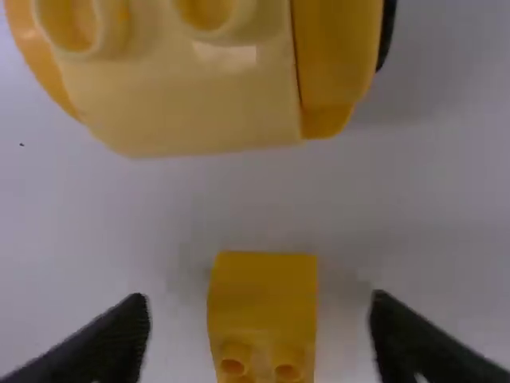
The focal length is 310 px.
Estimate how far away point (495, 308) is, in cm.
9.5
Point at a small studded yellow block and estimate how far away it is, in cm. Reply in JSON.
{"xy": [263, 292], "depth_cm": 8.3}
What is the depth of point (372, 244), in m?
0.091
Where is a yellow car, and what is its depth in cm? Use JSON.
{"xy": [192, 104], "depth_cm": 4.3}
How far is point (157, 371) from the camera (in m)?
0.142
